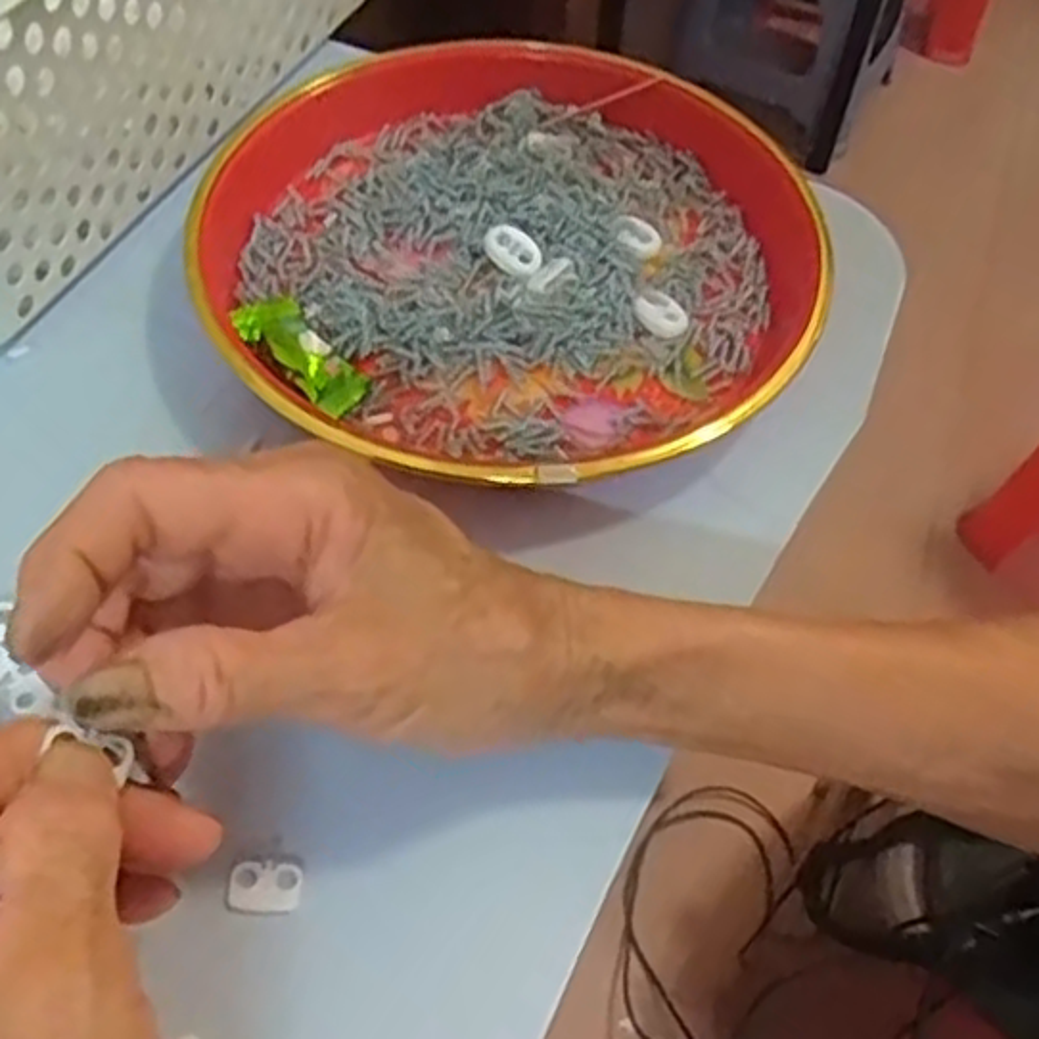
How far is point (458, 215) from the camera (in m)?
0.391
